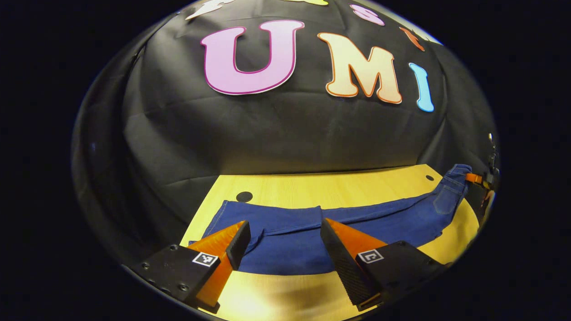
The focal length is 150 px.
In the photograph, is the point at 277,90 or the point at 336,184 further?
the point at 336,184

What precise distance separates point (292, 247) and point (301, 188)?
0.376 feet

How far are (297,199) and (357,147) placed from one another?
14.6 centimetres

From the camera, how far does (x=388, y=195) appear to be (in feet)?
0.677

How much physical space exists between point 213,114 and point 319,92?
0.516ft

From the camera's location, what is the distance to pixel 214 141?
21.9cm

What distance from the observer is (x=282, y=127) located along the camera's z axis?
0.207 m

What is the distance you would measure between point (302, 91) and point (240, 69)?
3.60 inches

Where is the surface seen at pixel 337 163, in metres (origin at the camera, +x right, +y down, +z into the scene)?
(0.096, 0.006, 0.256)

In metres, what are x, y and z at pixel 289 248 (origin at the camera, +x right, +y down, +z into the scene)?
(0.005, 0.112, 0.136)

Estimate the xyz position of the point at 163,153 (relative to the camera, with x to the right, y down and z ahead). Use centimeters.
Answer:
(-24.3, -1.6, 21.4)

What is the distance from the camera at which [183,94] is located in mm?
163

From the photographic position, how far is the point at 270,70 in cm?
15.3

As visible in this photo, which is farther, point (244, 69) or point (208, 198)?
point (208, 198)

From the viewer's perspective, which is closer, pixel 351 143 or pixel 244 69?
pixel 244 69

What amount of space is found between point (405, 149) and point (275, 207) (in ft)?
1.045

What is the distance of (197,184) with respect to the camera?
0.271 m

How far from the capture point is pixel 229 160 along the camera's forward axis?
0.245 m

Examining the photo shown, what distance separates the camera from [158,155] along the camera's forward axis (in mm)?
211

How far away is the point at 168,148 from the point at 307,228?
0.286 meters

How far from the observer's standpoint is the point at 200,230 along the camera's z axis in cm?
15.0
